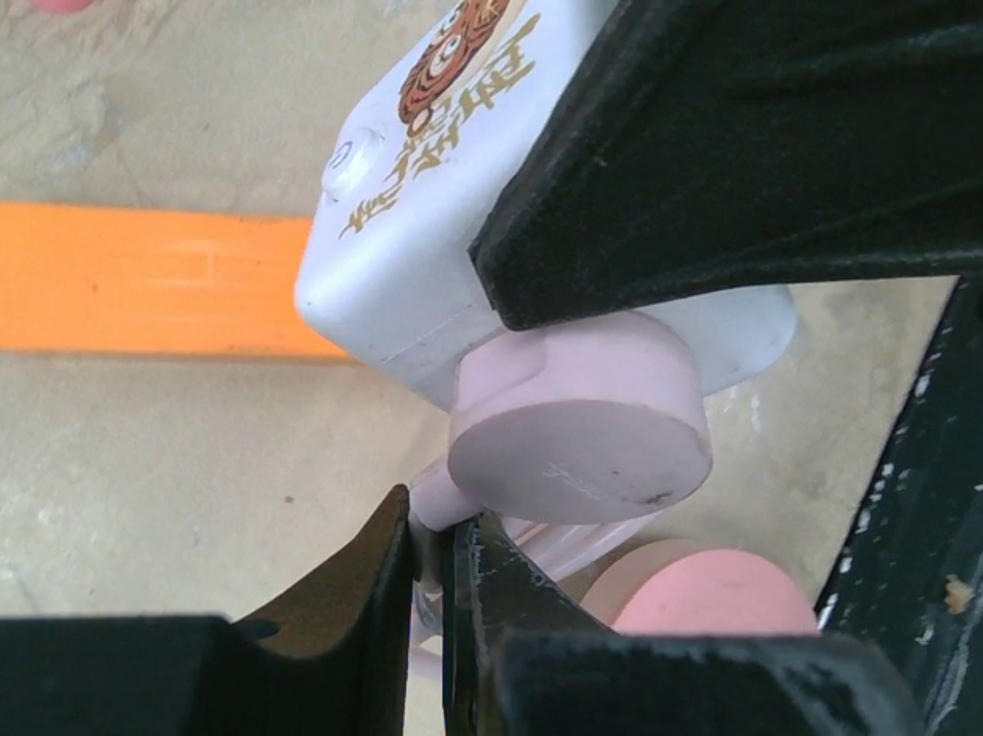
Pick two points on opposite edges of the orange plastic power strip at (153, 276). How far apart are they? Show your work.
True size ≈ 4.9 cm
Endpoints: (151, 353), (156, 211)
Size in the image = √((156 - 151)² + (353 - 211)²) = 142 px
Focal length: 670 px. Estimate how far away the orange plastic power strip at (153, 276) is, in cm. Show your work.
Depth = focal length × true size / size in the image = 670 × 4.9 / 142 = 23.1 cm
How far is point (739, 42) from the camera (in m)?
0.057
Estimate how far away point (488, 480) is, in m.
0.101
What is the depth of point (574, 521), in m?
0.107
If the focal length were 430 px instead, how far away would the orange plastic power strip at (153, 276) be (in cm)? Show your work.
Depth = focal length × true size / size in the image = 430 × 4.9 / 142 = 14.8 cm
